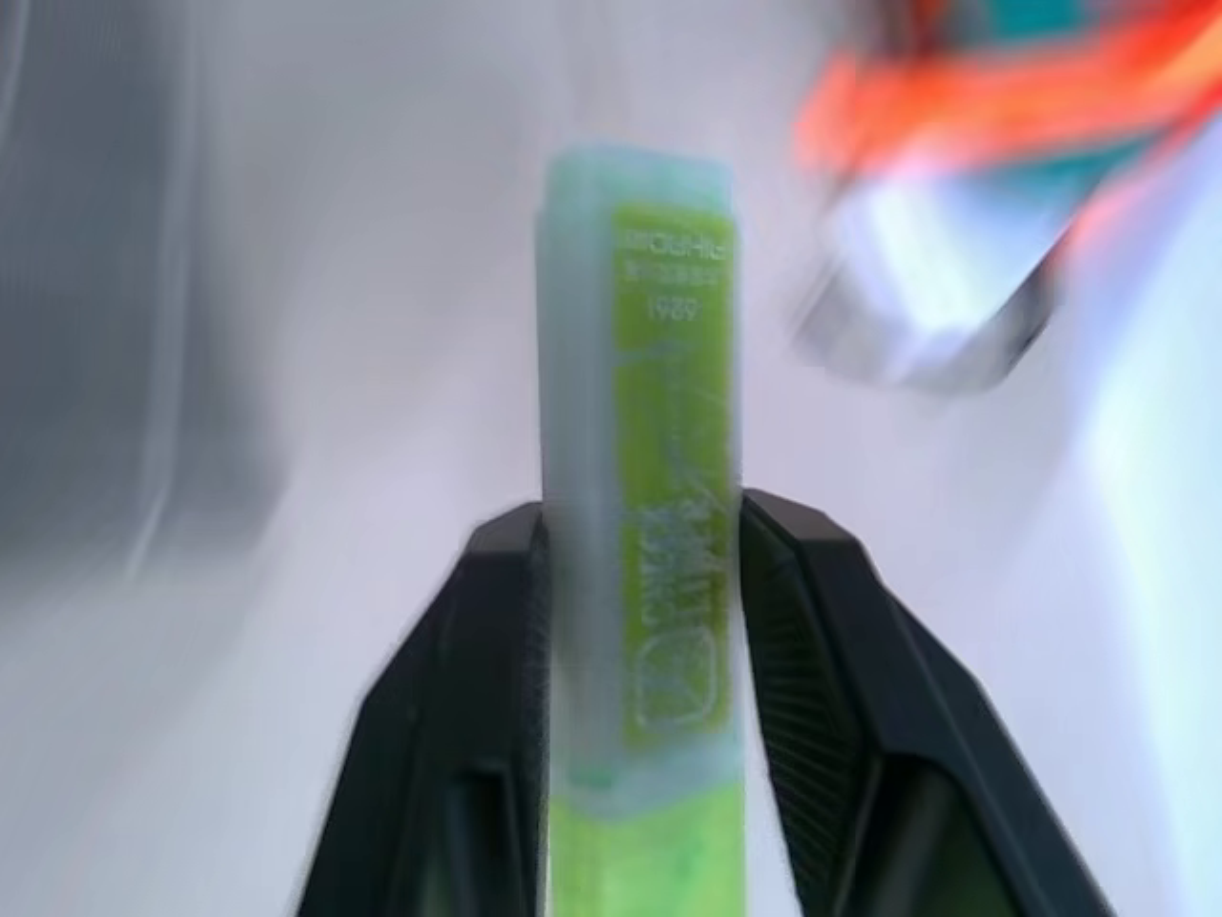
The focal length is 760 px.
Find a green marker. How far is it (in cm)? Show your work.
Location: (638, 396)
Edge pixels: (550, 533), (735, 531)
Size in pixels = sqrt((735 - 550)^2 + (533 - 531)^2) = 185 px
Physical size: about 2.3 cm
Depth = focal length * physical size / size in pixels = 760 * 2.3 / 185 = 9.4 cm
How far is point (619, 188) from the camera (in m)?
0.089
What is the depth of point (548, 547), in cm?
9.1
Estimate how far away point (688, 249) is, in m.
0.093
